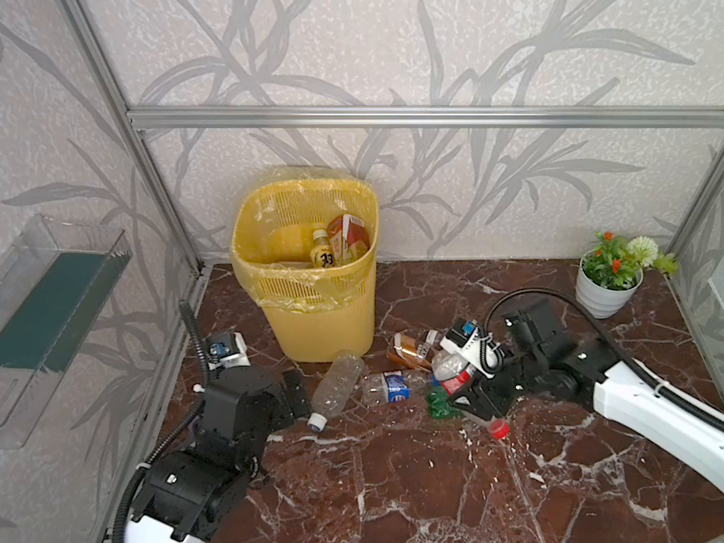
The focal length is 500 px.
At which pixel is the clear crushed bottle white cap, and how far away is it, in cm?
(337, 388), 95.1 cm
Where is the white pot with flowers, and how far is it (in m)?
(609, 274), 1.052 m
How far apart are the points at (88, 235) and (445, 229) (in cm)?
73.1
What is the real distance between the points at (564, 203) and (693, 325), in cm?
41.5
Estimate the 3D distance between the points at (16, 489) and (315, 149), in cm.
76.6
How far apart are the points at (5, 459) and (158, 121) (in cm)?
62.5
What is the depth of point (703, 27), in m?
0.860
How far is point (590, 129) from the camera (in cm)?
101.5
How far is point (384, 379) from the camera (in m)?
0.971
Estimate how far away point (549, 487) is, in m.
0.885
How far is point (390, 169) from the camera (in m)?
1.075
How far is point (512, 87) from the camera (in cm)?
94.2
